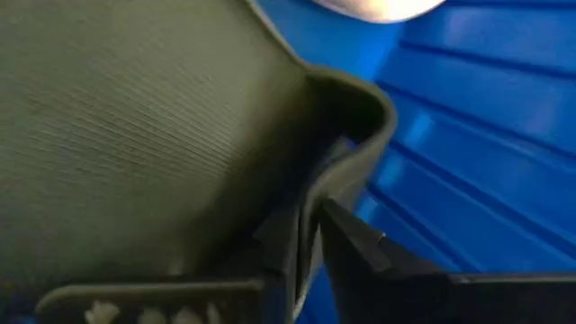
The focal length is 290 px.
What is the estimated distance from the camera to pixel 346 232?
7.8 centimetres

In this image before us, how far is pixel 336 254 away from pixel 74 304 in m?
0.07

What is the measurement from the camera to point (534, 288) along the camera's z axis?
0.04m

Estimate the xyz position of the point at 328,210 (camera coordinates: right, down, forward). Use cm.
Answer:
(1.3, 1.5, 9.4)

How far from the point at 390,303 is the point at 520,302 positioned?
0.073 ft

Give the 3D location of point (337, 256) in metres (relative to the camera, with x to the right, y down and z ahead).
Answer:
(0.014, 0.027, 0.085)

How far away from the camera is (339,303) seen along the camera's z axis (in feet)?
0.28

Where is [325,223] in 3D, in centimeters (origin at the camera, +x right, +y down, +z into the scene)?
(1.2, 1.9, 9.3)

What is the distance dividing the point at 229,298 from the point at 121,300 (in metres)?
0.01

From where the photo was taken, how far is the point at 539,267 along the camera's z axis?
0.13m

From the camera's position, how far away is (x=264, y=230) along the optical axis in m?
0.08

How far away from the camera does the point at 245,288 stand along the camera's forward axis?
0.114ft

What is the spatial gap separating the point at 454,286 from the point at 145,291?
3.9 centimetres

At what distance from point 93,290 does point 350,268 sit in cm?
5.7

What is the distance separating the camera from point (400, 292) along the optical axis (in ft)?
0.17

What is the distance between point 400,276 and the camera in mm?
55

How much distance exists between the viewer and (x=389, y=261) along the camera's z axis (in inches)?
2.47
